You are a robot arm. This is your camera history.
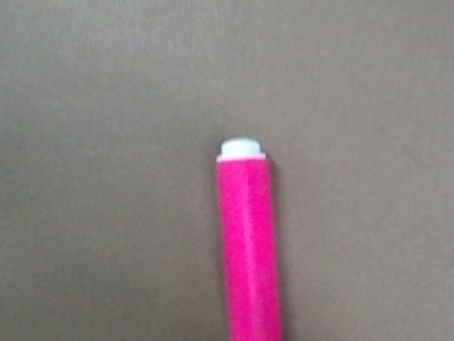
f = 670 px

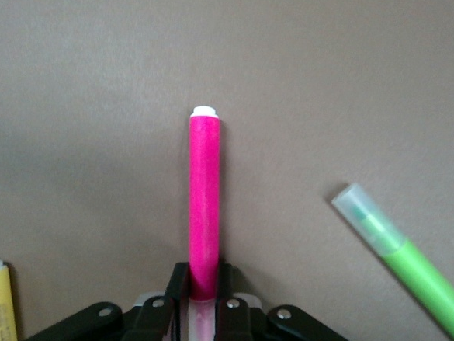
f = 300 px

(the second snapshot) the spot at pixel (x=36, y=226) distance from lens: 17.2 centimetres.
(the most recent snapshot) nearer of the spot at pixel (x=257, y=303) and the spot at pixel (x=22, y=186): The spot at pixel (x=257, y=303).
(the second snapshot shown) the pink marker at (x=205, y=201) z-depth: 14.8 centimetres.
